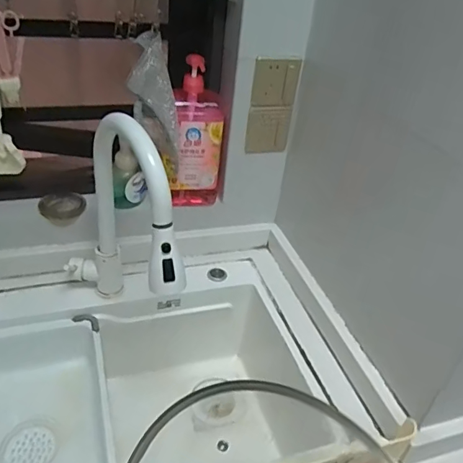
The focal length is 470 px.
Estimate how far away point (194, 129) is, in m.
0.854
